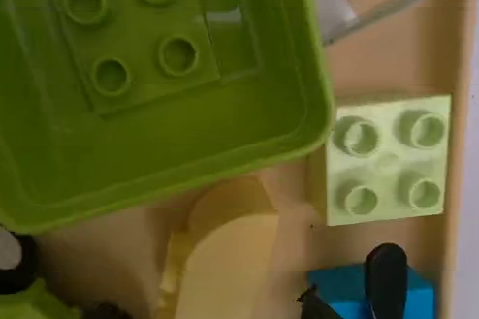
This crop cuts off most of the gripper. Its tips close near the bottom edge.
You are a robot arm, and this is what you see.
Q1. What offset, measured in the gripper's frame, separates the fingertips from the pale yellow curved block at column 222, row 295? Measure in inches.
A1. The gripper-frame move from the fingertips to the pale yellow curved block at column 222, row 295 is 0.1 inches right, 0.3 inches up and 0.0 inches forward.

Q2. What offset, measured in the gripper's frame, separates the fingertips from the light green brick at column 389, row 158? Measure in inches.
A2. The gripper-frame move from the fingertips to the light green brick at column 389, row 158 is 1.8 inches right, 1.4 inches up and 0.7 inches forward.

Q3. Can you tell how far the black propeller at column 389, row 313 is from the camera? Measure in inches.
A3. The z-distance from the camera to the black propeller at column 389, row 313 is 4.0 inches.

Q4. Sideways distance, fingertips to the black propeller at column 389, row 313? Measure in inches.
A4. Seen from the wrist camera, the black propeller at column 389, row 313 is offset from the fingertips by 1.9 inches right.

